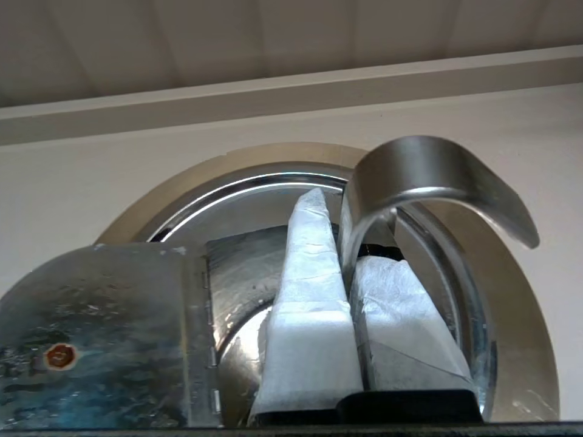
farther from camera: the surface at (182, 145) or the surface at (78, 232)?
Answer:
the surface at (182, 145)
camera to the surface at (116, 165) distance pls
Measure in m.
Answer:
0.303 m
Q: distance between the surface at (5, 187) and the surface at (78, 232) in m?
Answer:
0.079 m
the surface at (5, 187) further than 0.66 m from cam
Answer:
no
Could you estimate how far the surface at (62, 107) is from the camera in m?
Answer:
0.306 m
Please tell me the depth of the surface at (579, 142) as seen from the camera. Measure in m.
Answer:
0.294 m
